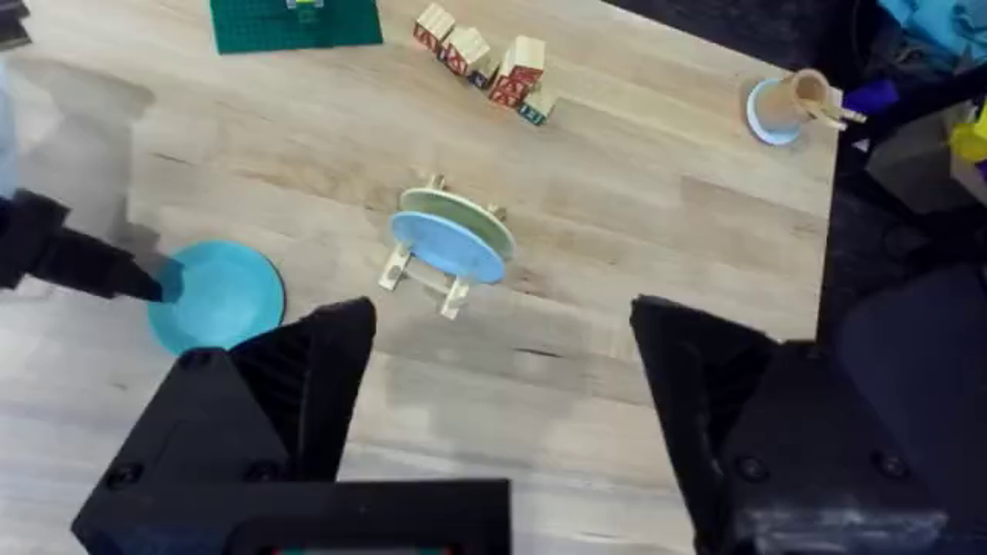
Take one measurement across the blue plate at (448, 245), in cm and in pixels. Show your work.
True size ≈ 11.1 cm
Opposite edges: (392, 219), (503, 274)
Size in pixels = sqrt((503 - 392)^2 + (274 - 219)^2) = 124 px
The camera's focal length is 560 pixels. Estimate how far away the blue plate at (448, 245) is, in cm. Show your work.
Depth = focal length * true size / size in pixels = 560 * 11.1 / 124 = 50.1 cm
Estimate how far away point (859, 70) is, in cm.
175.7
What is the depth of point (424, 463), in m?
0.552
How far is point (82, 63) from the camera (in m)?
0.524
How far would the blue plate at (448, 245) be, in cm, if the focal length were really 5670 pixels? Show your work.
Depth = focal length * true size / size in pixels = 5670 * 11.1 / 124 = 507.6 cm
